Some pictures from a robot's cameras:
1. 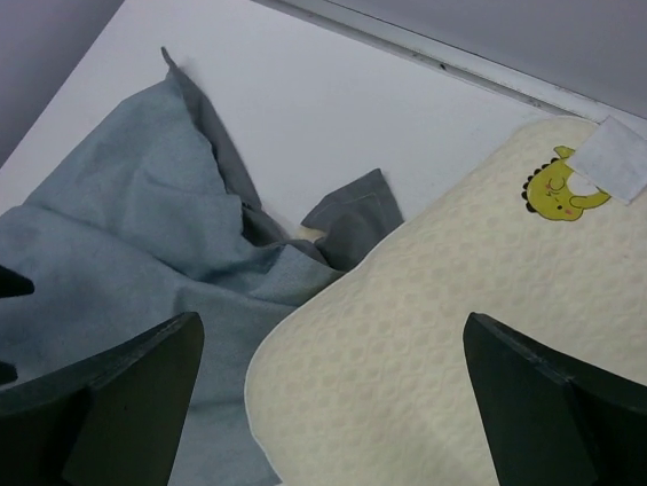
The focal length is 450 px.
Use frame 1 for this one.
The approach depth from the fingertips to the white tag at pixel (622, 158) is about 17.0 centimeters.
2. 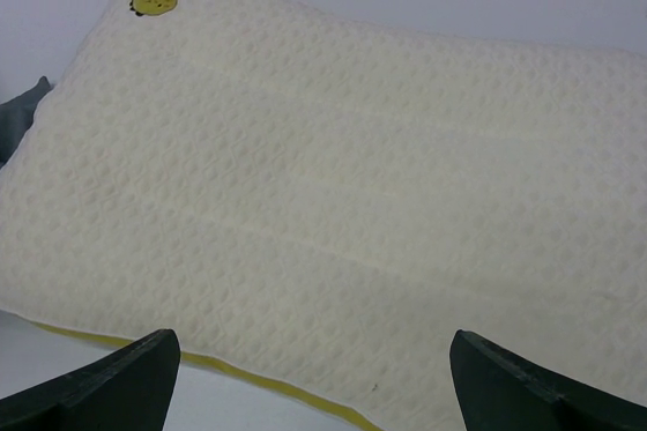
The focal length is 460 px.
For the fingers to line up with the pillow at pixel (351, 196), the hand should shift 2.7 centimeters right.
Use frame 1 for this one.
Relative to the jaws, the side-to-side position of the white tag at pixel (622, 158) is 19.7 centimeters right.
